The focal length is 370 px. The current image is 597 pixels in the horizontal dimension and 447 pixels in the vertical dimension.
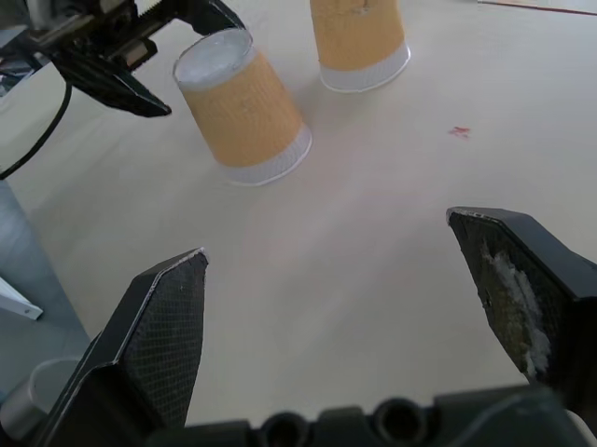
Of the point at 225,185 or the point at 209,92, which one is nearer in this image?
the point at 209,92

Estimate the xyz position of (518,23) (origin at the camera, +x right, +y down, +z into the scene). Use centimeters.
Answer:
(18.4, -16.4, 29.9)

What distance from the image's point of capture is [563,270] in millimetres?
62

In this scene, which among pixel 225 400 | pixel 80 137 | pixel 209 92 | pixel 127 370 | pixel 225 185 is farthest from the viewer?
pixel 80 137

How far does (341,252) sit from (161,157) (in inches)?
7.30

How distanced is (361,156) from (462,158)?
0.064 meters

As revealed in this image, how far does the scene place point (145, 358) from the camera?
66 mm

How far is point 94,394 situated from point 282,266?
6.38 inches

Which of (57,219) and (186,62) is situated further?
(57,219)

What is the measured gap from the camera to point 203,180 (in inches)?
10.95

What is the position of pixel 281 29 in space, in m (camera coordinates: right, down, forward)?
(-0.013, -0.201, 0.378)

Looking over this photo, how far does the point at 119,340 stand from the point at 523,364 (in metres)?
0.076

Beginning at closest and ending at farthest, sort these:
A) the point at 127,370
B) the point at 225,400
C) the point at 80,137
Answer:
the point at 127,370, the point at 225,400, the point at 80,137

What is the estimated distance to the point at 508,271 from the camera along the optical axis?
7.3 centimetres

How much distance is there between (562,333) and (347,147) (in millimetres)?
214

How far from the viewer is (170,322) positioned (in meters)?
0.076

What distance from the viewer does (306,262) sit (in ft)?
0.709

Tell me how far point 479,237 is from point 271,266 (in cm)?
14.9

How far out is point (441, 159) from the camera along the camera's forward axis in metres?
0.236

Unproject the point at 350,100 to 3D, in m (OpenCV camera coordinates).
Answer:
(0.045, -0.097, 0.290)

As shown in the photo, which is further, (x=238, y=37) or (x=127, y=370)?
(x=238, y=37)

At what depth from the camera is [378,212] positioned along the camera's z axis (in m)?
0.224

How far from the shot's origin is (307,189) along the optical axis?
24.9cm
